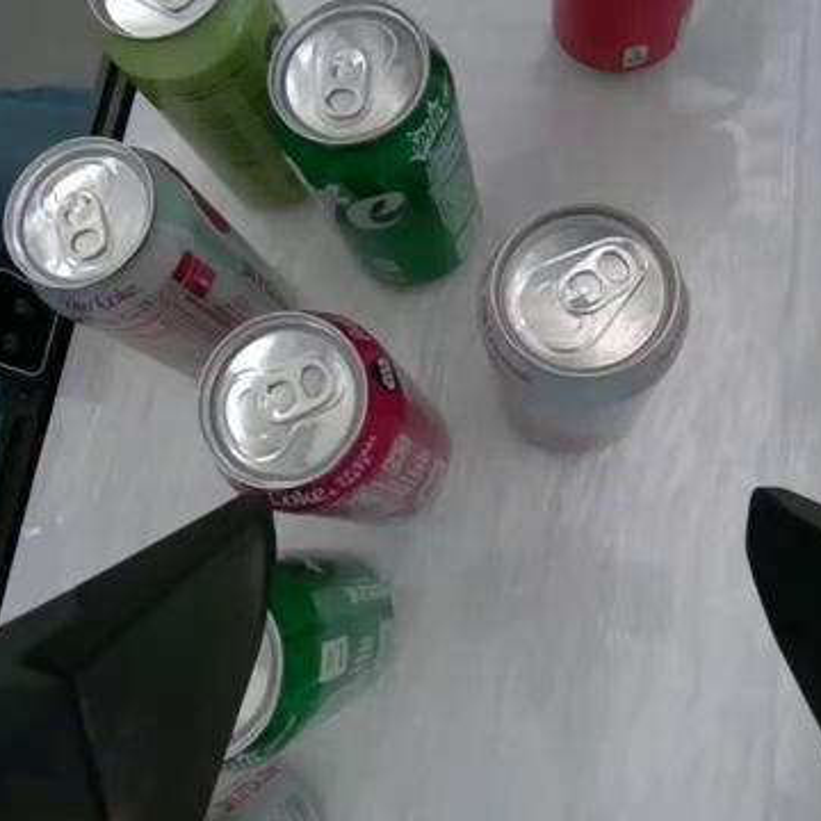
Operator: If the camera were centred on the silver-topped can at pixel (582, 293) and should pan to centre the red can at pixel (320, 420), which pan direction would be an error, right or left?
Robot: right
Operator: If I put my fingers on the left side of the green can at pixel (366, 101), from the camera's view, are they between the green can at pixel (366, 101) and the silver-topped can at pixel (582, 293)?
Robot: no
